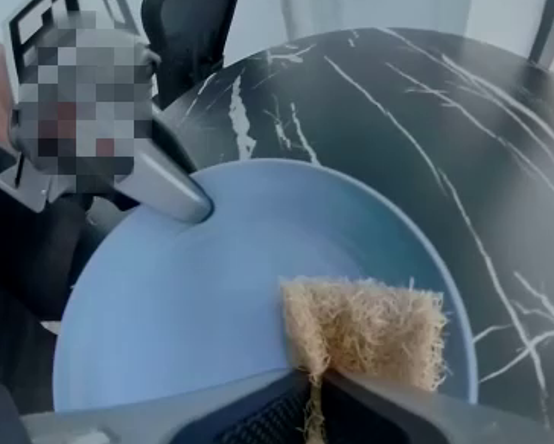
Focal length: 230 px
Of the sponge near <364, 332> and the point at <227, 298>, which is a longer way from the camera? The point at <227, 298>.
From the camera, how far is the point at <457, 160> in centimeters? 15.2cm.
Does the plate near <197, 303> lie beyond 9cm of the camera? Yep.
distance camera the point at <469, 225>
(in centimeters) 12.1cm.
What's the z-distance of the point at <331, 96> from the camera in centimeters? 24.7cm.
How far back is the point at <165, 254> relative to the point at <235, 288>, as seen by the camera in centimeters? 2.8cm.
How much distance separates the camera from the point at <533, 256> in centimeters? 9.4cm.
